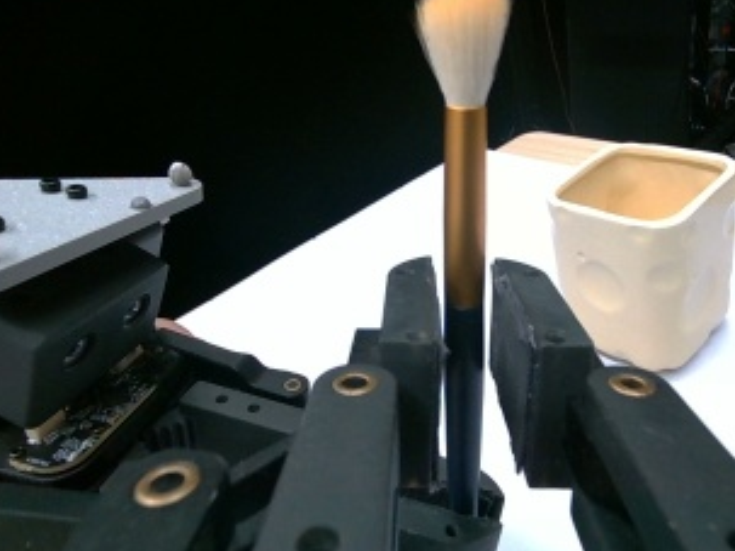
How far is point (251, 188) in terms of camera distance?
123.1cm

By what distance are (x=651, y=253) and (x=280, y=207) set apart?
1.11 m

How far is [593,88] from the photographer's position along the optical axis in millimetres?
1603

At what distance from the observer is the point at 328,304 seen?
47.8 centimetres

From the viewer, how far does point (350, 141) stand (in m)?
1.38

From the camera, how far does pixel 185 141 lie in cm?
111.4

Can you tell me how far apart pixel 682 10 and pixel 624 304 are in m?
1.44

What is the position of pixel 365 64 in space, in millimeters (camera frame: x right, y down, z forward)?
(-4, -546, 1361)

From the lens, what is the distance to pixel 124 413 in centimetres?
14.2

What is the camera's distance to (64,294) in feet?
0.43

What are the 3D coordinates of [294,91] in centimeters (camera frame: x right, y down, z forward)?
(-16.7, -43.2, 124.8)

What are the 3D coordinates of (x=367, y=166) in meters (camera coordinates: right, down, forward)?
(0.003, -0.296, 1.434)

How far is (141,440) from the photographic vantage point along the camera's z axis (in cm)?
14.7

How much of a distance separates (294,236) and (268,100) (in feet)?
1.07

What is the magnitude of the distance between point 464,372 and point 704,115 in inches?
75.32

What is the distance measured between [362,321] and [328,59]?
40.35 inches

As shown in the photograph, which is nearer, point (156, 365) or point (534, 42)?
point (156, 365)

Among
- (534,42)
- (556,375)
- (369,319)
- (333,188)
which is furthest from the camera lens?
(534,42)

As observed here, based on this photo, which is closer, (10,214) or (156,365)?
(10,214)

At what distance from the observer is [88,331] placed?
0.13 metres

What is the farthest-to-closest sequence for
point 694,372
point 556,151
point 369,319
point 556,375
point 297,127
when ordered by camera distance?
point 297,127 > point 556,151 > point 369,319 > point 694,372 > point 556,375

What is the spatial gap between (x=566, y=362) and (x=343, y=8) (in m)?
1.39

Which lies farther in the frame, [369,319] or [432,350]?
[369,319]
